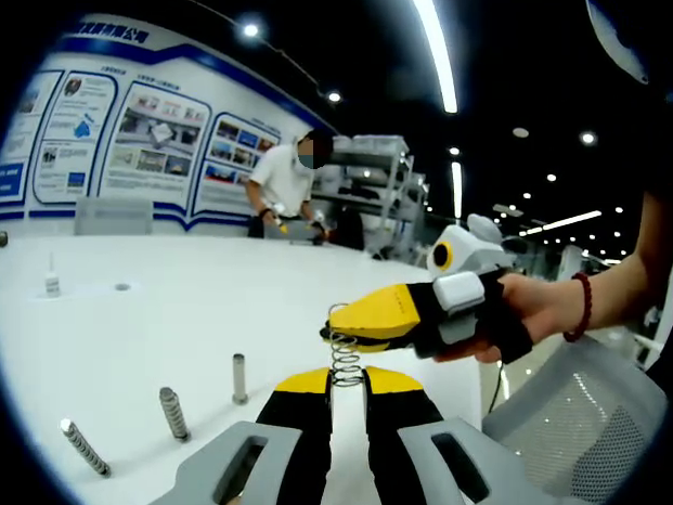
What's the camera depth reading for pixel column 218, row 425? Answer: approximately 5.6 inches
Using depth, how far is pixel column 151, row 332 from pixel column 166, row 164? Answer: approximately 80.4 inches
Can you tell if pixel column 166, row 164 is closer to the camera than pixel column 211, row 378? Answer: no
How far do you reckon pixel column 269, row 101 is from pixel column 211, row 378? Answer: approximately 115.0 inches
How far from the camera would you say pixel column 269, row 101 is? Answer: approximately 88.6 inches
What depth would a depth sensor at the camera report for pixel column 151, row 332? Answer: approximately 9.1 inches
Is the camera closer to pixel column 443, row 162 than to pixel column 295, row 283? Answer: no
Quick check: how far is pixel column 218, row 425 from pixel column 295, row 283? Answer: approximately 19.4 inches
